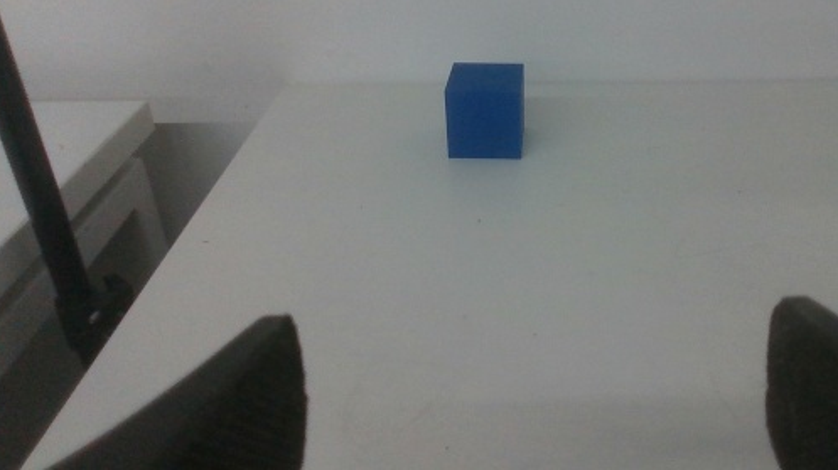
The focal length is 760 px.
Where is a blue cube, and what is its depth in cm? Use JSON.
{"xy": [486, 85], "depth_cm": 51.4}
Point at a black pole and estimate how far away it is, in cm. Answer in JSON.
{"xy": [88, 309], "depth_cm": 46.0}
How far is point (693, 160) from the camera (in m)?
0.530
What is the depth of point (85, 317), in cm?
45.8
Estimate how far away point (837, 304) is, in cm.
38.9
